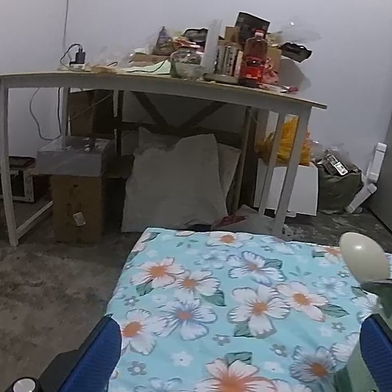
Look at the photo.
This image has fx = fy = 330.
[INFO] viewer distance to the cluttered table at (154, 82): 975 millimeters
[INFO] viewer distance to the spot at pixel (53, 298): 1028 millimeters
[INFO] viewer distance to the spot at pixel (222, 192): 1636 millimeters
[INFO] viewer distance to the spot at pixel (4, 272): 1112 millimeters
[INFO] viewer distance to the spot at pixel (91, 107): 1759 millimeters
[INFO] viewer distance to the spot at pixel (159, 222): 1551 millimeters
